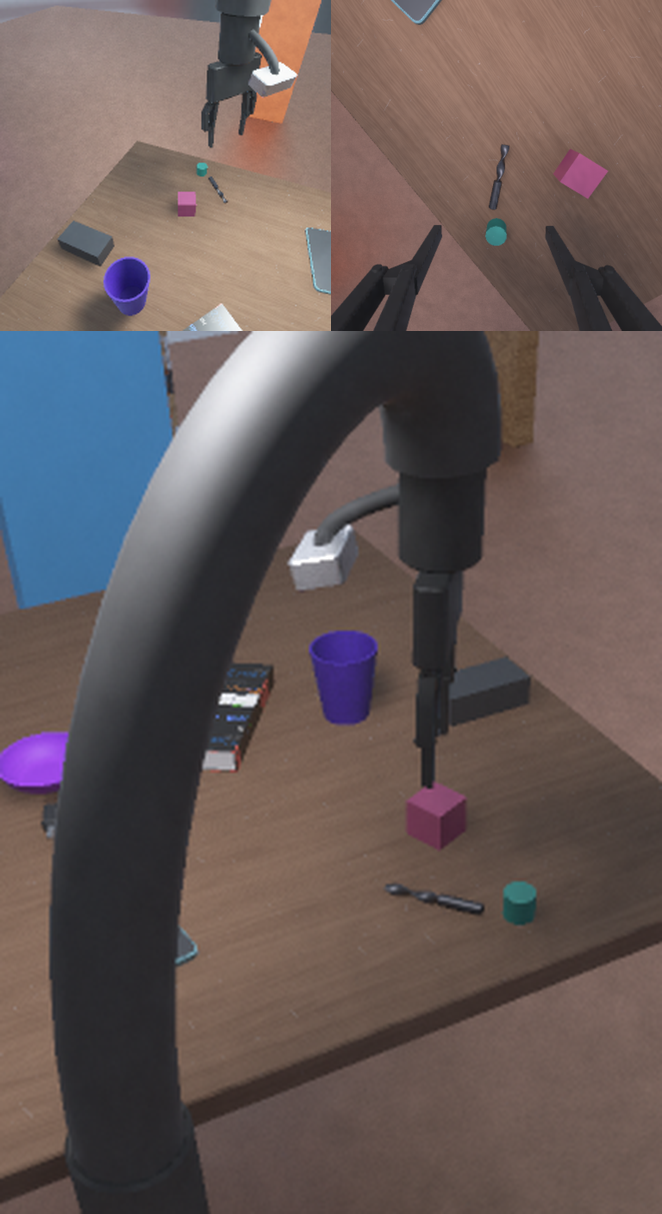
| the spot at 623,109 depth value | 29.6 cm |
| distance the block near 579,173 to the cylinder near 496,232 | 12.8 cm |
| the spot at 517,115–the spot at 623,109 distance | 13.2 cm |
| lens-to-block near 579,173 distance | 27.4 cm |
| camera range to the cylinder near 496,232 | 30.7 cm |
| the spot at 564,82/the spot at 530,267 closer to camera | the spot at 564,82 |
